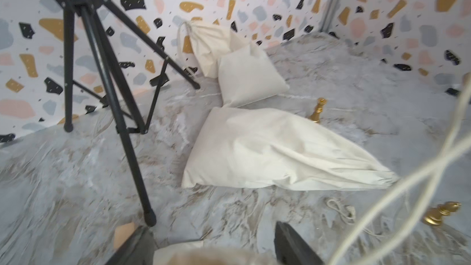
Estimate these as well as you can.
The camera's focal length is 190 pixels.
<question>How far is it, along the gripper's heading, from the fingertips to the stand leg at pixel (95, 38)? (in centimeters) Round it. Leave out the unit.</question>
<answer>19</answer>
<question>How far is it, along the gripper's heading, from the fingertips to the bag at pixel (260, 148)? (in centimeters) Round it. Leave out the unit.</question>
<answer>19</answer>
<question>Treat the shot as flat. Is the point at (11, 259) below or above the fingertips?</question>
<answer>below</answer>
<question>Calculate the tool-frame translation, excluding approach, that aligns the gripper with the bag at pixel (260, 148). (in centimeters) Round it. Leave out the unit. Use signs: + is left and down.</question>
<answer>[-7, 8]</answer>
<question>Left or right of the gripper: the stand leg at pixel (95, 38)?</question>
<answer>left</answer>
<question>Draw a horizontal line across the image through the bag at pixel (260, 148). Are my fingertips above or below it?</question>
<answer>below</answer>
